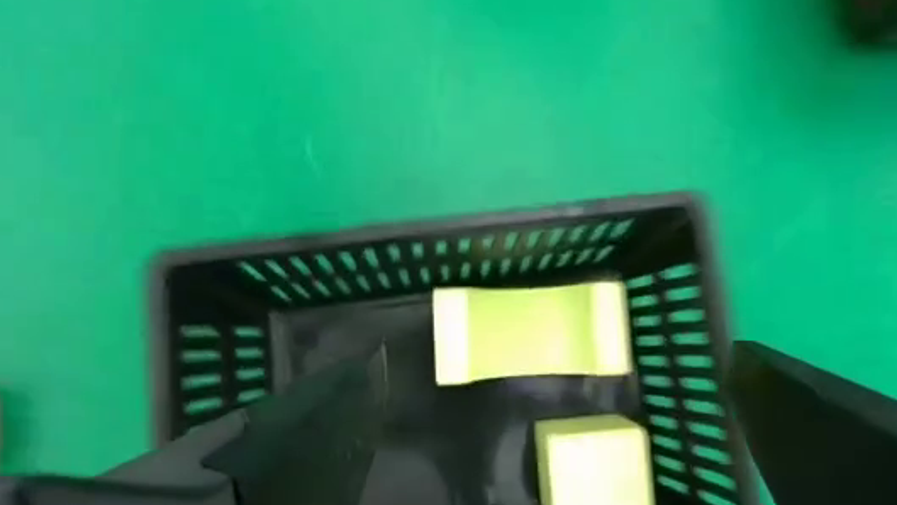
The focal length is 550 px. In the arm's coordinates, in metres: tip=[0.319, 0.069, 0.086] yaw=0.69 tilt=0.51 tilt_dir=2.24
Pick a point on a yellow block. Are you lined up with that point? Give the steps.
Yellow block: at (545, 331)
Where the gripper would land: (537, 360)
Error right in the picture ≈ 0.002 m
Error up in the picture ≈ 0.009 m
Picture right, in the arm's axes = (cos(yaw), sin(yaw)) = (cos(0.69), sin(0.69)) = (0.771, 0.637)
Picture up, in the arm's axes = (-sin(yaw), cos(yaw)) = (-0.637, 0.771)
Move = error right × picture right + error up × picture up = 0.002 × (0.771, 0.637) + 0.009 × (-0.637, 0.771) = (-0.004, 0.008) m
Goal = tip + move = (0.319, 0.069) + (-0.004, 0.008) = (0.315, 0.077) m
Distance to move = √((-0.004)² + 0.008²) = 0.009 m
Lined up (within 0.02 m)? 0.009 < 0.02, so yes
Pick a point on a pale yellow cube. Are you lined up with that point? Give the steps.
Pale yellow cube: at (594, 466)
Where the gripper would land: (537, 360)
Error right in the picture ≈ 0.015 m
Error up in the picture ≈ -0.029 m
Picture right, in the arm's axes = (cos(yaw), sin(yaw)) = (cos(0.69), sin(0.69)) = (0.771, 0.637)
Picture up, in the arm's axes = (-sin(yaw), cos(yaw)) = (-0.637, 0.771)
Move = error right × picture right + error up × picture up = 0.015 × (0.771, 0.637) + (-0.029) × (-0.637, 0.771) = (0.030, -0.013) m
Goal = tip + move = (0.319, 0.069) + (0.030, -0.013) = (0.349, 0.056) m
Distance to move = √(0.030² + (-0.013)²) = 0.033 m
Lined up (within 0.02 m)? 0.033 ≥ 0.02, so no
